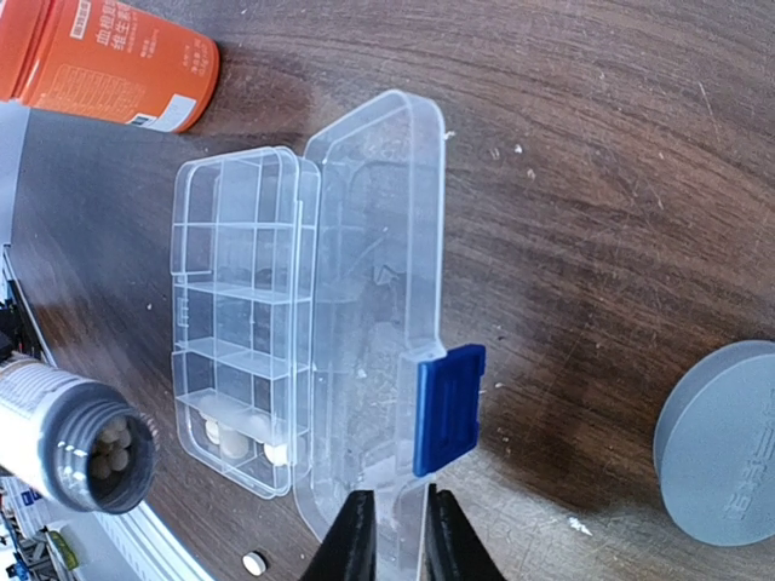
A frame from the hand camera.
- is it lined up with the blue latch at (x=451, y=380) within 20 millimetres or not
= Nope
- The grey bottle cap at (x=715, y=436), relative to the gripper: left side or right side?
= right
